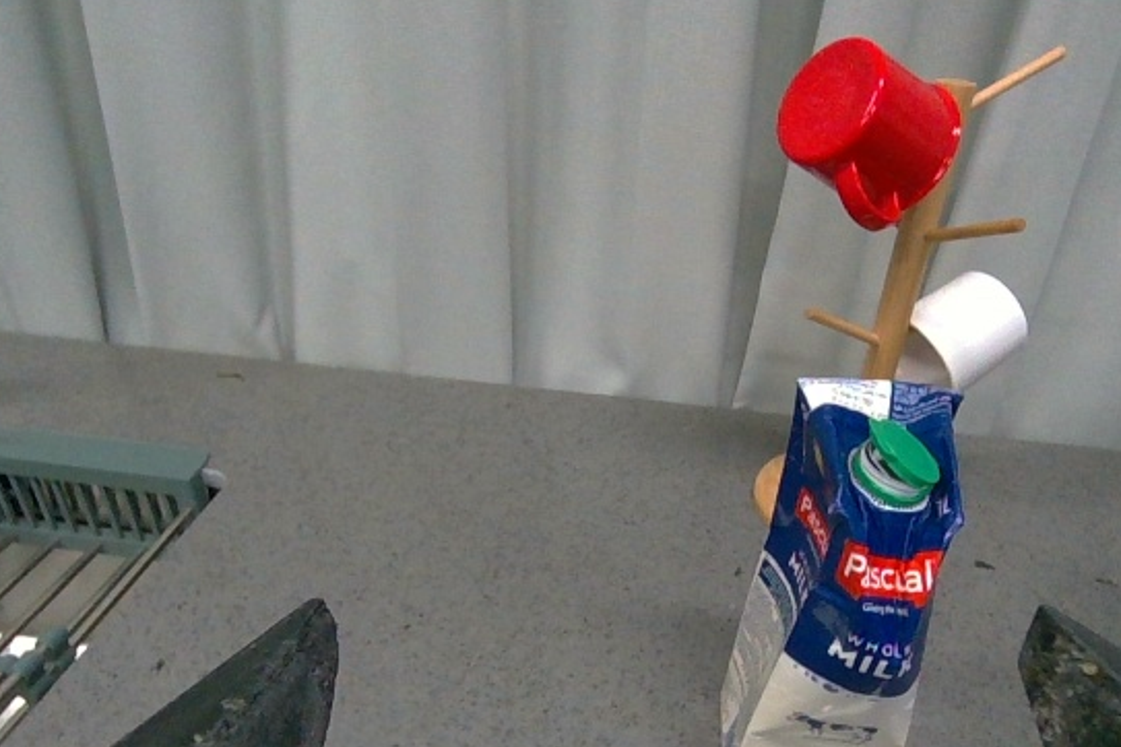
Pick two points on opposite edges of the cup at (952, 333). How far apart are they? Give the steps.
Real size ≈ 6.1 cm
Opposite edges: (925, 298), (983, 373)
Apparent size = √((983 - 925)² + (373 - 298)²) = 95 px
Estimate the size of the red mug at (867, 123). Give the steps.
Real size ≈ 9.1 cm
Opposite edges: (806, 65), (934, 186)
Apparent size = √((934 - 806)² + (186 - 65)²) = 176 px
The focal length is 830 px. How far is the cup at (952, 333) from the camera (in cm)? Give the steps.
Depth = focal length × real size / apparent size = 830 × 6.1 / 95 = 53.3 cm
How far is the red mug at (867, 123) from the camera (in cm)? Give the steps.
Depth = focal length × real size / apparent size = 830 × 9.1 / 176 = 42.9 cm
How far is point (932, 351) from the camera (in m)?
0.528
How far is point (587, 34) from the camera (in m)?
0.582
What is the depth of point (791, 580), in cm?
36.1
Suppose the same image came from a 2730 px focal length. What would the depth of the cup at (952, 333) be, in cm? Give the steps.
Depth = focal length × real size / apparent size = 2730 × 6.1 / 95 = 175.3 cm
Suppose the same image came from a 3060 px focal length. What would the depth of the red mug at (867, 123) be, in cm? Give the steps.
Depth = focal length × real size / apparent size = 3060 × 9.1 / 176 = 158.2 cm
